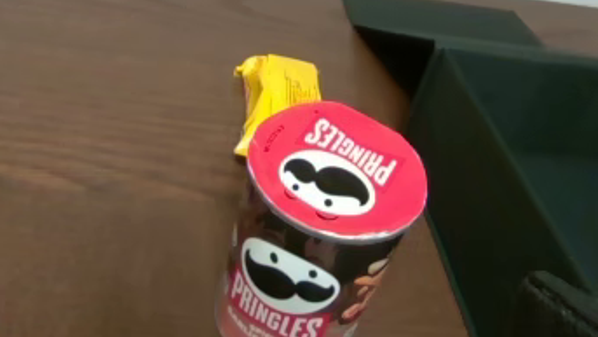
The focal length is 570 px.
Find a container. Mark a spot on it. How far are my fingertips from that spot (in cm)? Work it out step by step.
Where the fingertips would meet: at (241, 298), depth: about 9.5 cm
Container: at (337, 184), depth: about 21.1 cm
Forward = object depth - fingertip depth = 21.1 - 9.5 = 11.6 cm
Right of the fingertips: about 3.5 cm
Down from the fingertips: about -0.2 cm
Total distance = sqrt(forward^2 + right^2 + down^2) = sqrt(11.6^2 + 3.5^2 + (-0.2)^2) = 12.1 cm
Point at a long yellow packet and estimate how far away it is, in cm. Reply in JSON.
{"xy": [279, 77], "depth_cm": 38.3}
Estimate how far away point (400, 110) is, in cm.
43.2
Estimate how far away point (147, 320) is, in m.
0.26
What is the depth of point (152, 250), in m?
0.29
